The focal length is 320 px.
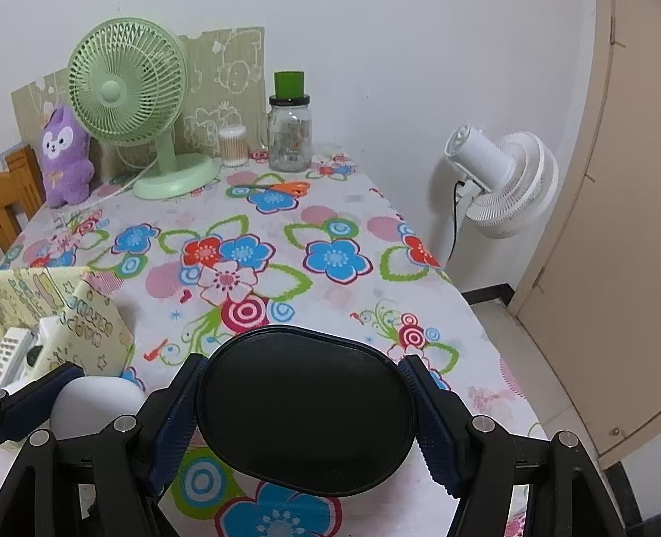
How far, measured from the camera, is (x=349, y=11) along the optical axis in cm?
49.6

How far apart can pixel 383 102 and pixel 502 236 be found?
41.0cm

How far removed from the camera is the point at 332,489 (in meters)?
0.077

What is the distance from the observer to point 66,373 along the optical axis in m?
0.100

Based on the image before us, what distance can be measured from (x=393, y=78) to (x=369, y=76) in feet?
0.191

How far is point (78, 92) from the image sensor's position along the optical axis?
30.3 cm

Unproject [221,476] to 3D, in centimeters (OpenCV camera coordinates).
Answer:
(-7.5, 14.9, 18.1)

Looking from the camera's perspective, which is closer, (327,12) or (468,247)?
(327,12)

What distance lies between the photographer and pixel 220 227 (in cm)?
41.9

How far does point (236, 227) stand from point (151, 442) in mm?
379

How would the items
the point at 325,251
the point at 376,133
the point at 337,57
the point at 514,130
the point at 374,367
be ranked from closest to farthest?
the point at 374,367 → the point at 325,251 → the point at 337,57 → the point at 376,133 → the point at 514,130

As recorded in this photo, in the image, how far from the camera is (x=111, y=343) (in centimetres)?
21.9

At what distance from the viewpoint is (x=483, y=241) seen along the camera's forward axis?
1071 mm

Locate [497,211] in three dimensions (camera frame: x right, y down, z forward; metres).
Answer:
(0.377, -0.128, 0.636)

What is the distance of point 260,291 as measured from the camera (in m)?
0.327

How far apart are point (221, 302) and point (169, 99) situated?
30.5cm

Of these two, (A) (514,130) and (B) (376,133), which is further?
(A) (514,130)
